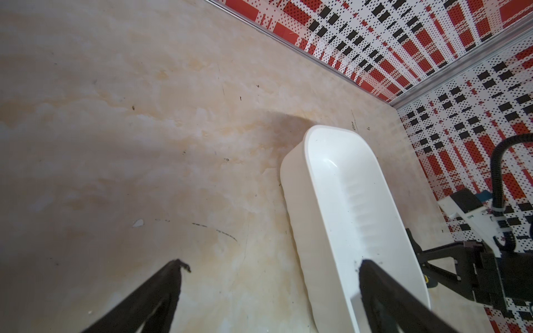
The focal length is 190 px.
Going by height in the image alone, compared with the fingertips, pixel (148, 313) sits lower.
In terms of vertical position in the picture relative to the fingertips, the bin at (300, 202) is further up.
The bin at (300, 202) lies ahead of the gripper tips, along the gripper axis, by 11.7 cm.
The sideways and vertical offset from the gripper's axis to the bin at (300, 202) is 4.1 cm right and 4.8 cm down.
